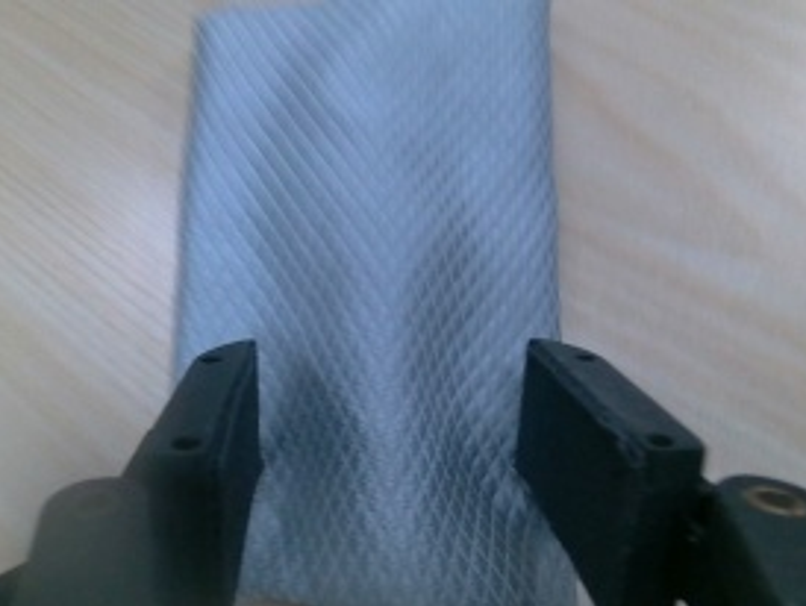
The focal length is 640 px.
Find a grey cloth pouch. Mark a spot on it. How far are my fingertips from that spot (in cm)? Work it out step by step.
Where the fingertips would meet: at (385, 389), depth ~ 11.2 cm
Grey cloth pouch: at (372, 192), depth ~ 13.6 cm
Ahead = object depth - fingertip depth = 13.6 - 11.2 = 2.4 cm
Right of the fingertips ~ -0.1 cm
Down from the fingertips ~ -4.0 cm
Straight-line distance = sqrt(ahead**2 + right**2 + down**2) = sqrt(2.4**2 + (-0.1)**2 + (-4.0)**2) = 4.7 cm
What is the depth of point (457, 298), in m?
0.126
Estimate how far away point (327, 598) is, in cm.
10.8
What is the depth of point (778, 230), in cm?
13.0
